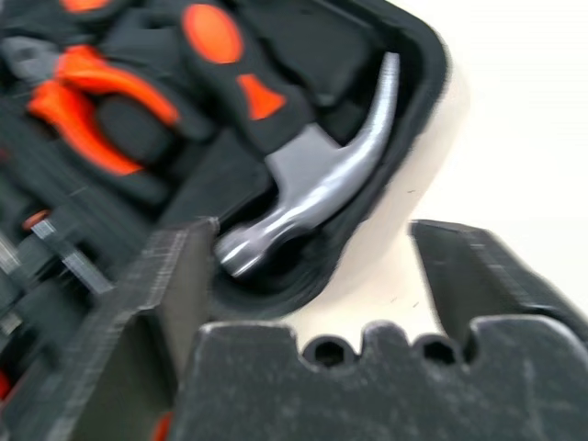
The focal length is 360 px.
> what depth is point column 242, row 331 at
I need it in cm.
about 5.5 cm
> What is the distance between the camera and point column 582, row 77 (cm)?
about 15.2 cm
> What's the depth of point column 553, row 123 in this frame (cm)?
about 15.1 cm
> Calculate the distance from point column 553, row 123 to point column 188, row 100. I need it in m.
about 0.162 m
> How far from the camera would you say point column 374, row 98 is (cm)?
about 15.4 cm
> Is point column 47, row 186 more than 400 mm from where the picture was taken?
nope
